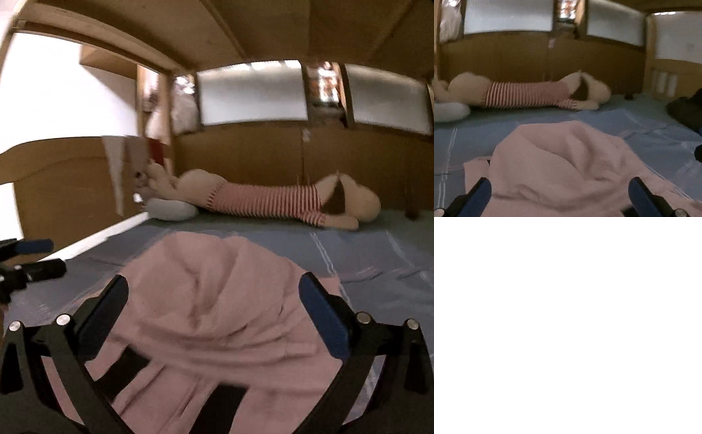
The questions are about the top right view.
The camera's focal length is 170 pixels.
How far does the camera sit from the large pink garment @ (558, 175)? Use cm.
28 centimeters
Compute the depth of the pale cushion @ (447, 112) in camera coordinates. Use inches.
28 inches
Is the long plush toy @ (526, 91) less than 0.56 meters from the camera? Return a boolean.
False
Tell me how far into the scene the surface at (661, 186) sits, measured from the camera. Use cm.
35 centimeters
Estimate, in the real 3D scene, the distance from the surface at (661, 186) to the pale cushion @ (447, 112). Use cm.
95 centimeters
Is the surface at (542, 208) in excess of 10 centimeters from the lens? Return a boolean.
True
